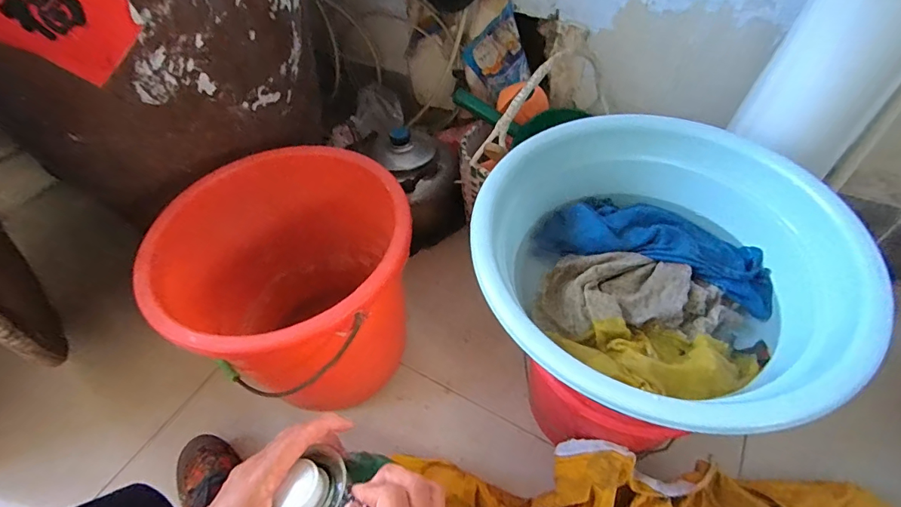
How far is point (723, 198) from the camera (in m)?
0.413
